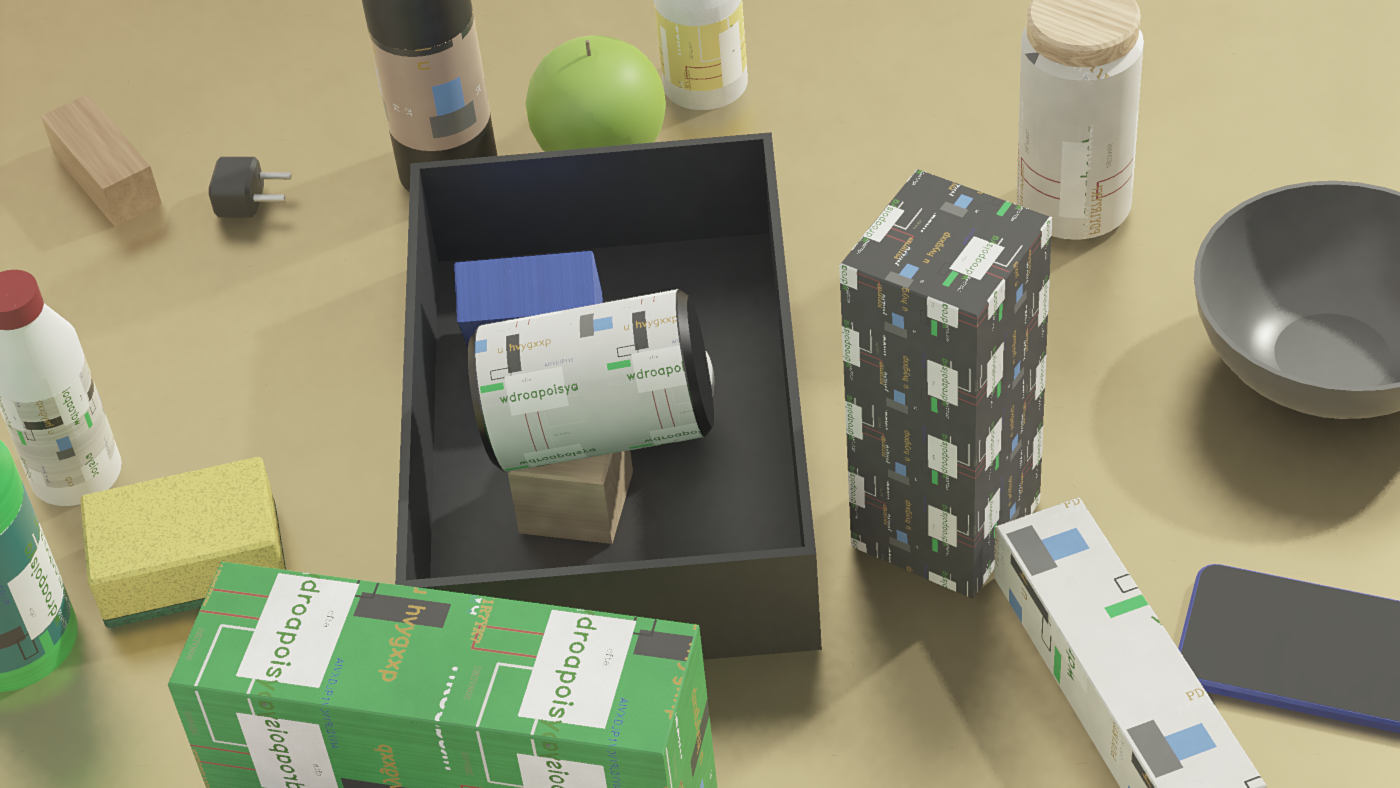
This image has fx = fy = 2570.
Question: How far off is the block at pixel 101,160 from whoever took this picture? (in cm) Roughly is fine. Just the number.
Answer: 151

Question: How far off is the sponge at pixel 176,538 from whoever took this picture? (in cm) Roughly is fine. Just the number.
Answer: 130

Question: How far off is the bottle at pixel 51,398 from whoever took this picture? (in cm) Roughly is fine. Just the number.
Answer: 131

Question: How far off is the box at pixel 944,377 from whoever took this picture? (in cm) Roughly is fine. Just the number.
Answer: 118

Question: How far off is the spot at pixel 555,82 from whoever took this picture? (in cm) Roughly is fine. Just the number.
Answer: 147

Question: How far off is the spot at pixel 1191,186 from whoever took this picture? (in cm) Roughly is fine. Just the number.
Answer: 147

